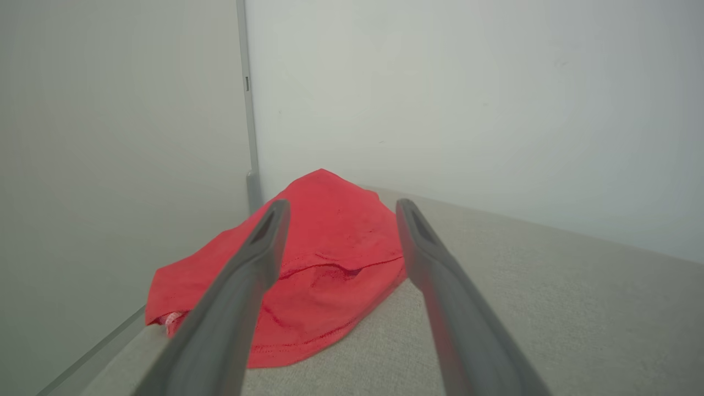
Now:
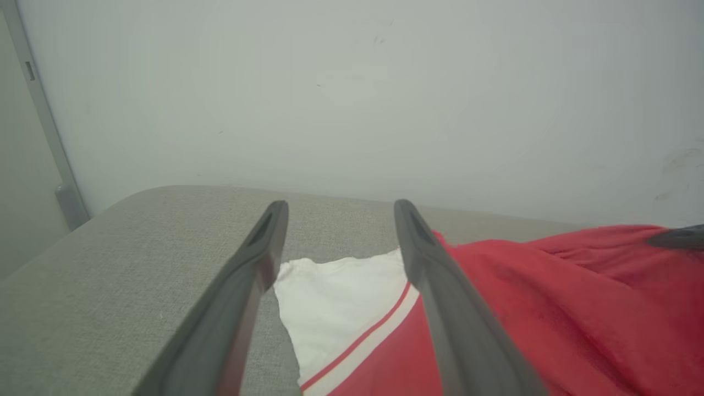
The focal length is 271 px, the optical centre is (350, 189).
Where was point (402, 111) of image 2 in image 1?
[572, 131]
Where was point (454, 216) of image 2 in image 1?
[634, 249]
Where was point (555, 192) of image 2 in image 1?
out of view
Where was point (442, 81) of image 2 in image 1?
[625, 103]
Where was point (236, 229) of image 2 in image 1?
hidden
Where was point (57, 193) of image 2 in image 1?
[247, 177]
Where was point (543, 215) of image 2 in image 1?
out of view
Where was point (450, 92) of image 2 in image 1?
[634, 115]
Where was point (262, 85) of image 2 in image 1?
[428, 101]
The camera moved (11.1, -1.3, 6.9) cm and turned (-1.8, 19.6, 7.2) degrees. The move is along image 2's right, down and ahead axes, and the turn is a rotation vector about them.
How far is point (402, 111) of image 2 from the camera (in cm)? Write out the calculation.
Same point in image 1: (572, 131)
Lens distortion: too large to triangulate
Depth: about 54.2 cm
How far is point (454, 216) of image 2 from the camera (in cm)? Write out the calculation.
Same point in image 1: (634, 249)
Lens distortion: too large to triangulate
Depth: about 43.1 cm
